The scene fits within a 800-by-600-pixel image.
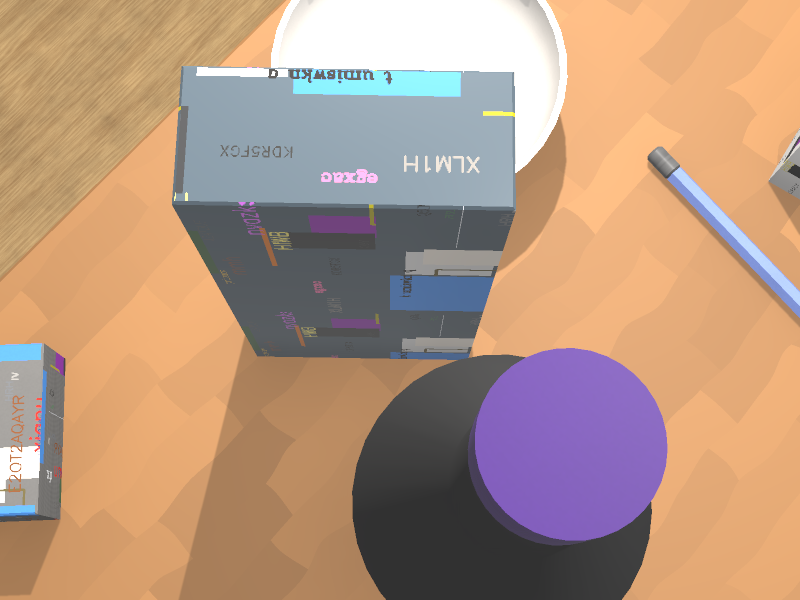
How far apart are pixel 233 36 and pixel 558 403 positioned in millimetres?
1420

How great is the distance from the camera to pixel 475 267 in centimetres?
34.9

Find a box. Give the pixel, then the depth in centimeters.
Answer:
(348, 203), 29.7 centimeters

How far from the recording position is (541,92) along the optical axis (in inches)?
19.45

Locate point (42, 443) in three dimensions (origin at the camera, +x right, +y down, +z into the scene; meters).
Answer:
(-0.141, 0.056, 0.448)

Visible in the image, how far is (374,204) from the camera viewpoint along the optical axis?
29.7 cm

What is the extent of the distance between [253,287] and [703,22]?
0.894ft

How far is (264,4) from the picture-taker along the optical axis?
153.9 centimetres

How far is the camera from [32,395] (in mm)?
449

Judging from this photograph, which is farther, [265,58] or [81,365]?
[265,58]

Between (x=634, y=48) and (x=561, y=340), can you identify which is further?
(x=634, y=48)

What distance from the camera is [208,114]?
0.993ft

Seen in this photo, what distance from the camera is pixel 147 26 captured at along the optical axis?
1530 mm

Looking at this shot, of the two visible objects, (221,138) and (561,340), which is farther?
(561,340)

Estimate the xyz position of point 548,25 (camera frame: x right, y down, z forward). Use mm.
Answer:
(63, -117, 486)

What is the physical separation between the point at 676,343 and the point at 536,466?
32.8cm

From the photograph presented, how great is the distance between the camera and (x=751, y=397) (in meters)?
0.484

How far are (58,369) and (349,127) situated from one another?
0.746 ft
